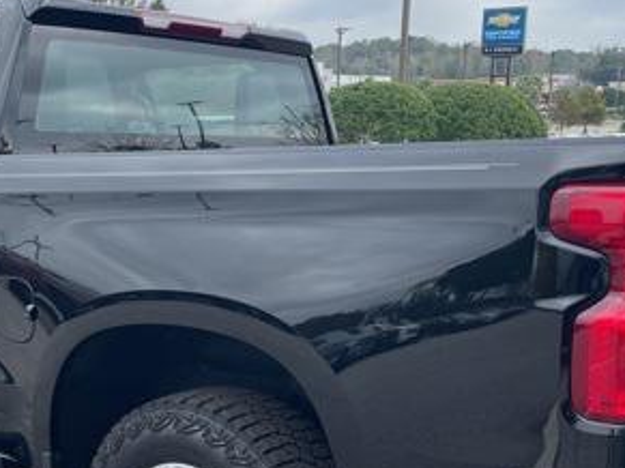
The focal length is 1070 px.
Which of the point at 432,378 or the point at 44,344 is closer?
the point at 432,378

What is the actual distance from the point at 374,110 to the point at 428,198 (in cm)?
1872

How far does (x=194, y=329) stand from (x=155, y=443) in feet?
1.02

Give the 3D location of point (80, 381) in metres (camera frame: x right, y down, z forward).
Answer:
(-0.67, 0.43, 3.04)

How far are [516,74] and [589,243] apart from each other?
6147 centimetres

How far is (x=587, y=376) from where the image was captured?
216 centimetres

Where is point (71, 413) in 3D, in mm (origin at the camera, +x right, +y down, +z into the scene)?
(-707, 527, 3076)

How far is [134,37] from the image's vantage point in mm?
3690

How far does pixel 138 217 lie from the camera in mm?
2770

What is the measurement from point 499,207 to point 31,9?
1802 millimetres

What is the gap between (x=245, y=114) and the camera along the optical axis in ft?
13.5

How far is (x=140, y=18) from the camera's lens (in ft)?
12.2

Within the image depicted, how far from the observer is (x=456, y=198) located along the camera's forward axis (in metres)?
2.31

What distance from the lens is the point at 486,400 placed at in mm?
2249

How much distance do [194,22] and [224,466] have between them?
74.1 inches

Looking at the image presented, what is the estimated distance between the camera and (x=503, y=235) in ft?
7.34

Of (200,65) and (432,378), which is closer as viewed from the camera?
(432,378)

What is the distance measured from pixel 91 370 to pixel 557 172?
1.49m

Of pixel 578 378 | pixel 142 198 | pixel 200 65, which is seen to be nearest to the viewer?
pixel 578 378

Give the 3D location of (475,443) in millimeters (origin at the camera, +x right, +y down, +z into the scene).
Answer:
(344, 444, 2272)

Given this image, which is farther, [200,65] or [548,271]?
[200,65]

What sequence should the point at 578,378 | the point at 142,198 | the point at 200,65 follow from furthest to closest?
the point at 200,65 → the point at 142,198 → the point at 578,378

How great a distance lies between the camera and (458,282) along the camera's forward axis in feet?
7.46
